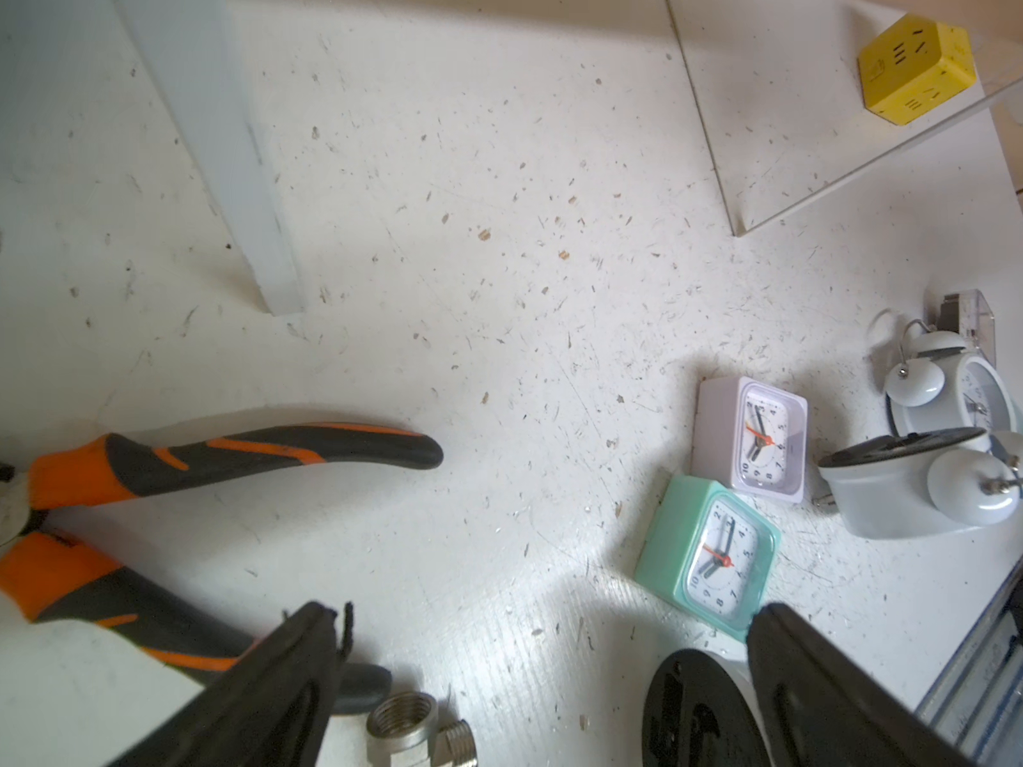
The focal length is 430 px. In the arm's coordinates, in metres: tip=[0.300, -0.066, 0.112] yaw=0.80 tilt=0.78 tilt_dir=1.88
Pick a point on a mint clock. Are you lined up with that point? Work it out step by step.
Mint clock: pixel (708, 554)
Going straight down, the gripper lands at: (447, 554)
Offset right in the picture ≈ 0.121 m
Offset up in the picture ≈ -0.005 m
Picture right, in the arm's axes = (cos(yaw), sin(yaw)) = (cos(0.80), sin(0.80)) = (0.697, 0.717)
Picture up, in the arm's axes = (-sin(yaw), cos(yaw)) = (-0.717, 0.697)
Move = offset right · picture right + offset up · picture up = 0.121 · (0.697, 0.717) + (-0.005) · (-0.717, 0.697) = (0.088, 0.083) m
Goal = tip + move = (0.300, -0.066) + (0.088, 0.083) = (0.388, 0.017) m
Length of the move = √(0.088² + 0.083²) = 0.121 m
Lined up (within 0.02 m)? 0.121 ≥ 0.02, so no
